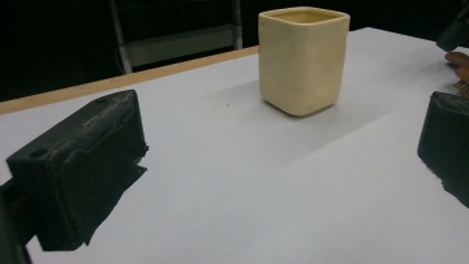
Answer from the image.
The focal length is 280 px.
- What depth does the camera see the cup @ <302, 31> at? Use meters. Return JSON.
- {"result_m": 0.278}
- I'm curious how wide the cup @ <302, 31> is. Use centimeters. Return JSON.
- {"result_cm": 9.6}
